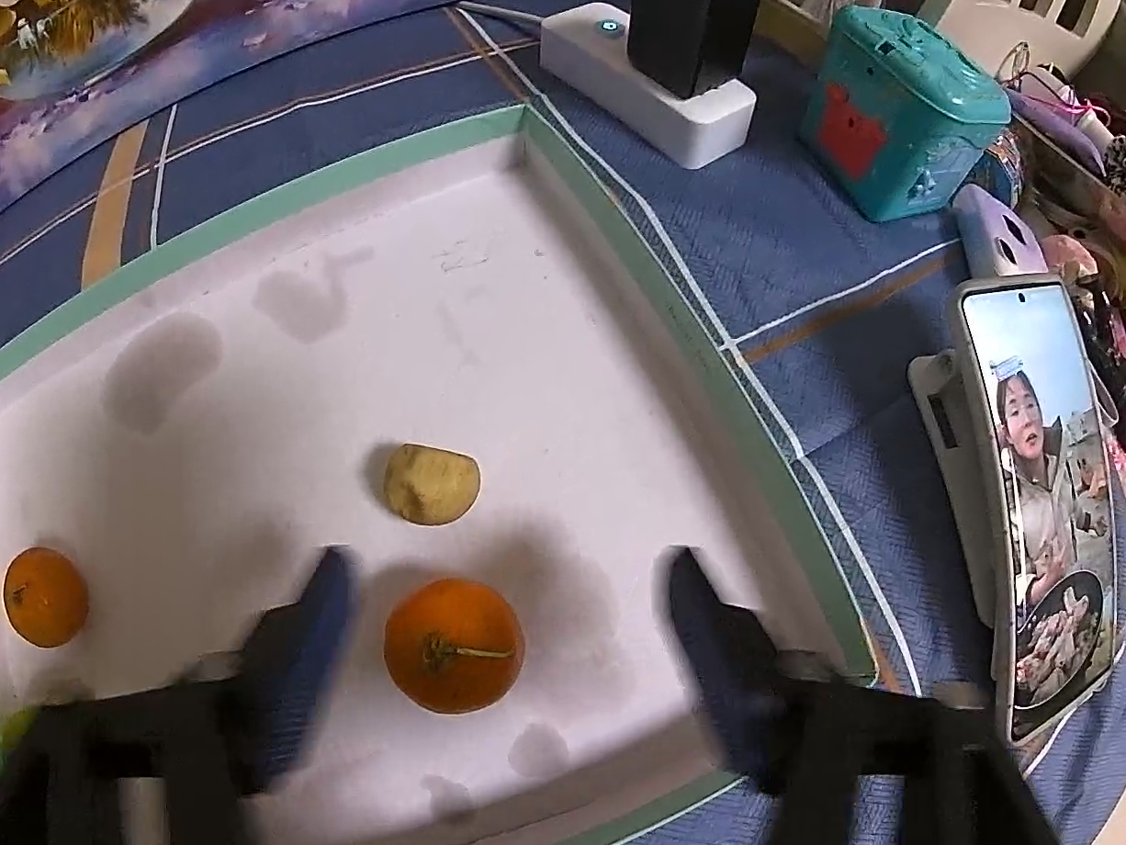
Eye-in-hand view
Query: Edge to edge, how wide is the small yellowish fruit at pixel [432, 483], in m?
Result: That'd be about 0.027 m.
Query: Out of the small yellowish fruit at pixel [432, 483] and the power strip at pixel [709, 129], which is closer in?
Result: The small yellowish fruit, I think.
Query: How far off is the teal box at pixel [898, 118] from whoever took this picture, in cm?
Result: Approximately 16.9 cm.
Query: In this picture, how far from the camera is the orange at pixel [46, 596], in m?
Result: It's 0.133 m away.
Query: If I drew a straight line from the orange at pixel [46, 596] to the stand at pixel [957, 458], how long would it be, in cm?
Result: Just about 33.0 cm.
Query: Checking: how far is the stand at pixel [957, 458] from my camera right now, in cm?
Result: Maybe 16.4 cm.
